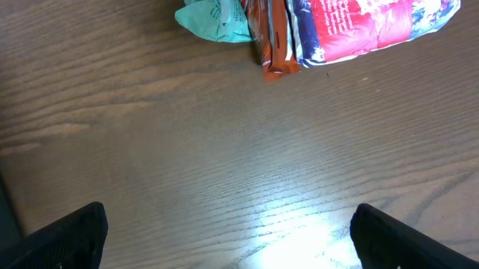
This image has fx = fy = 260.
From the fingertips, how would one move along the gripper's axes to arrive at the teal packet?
left: 0.5 in, up: 2.4 in and forward: 6.8 in
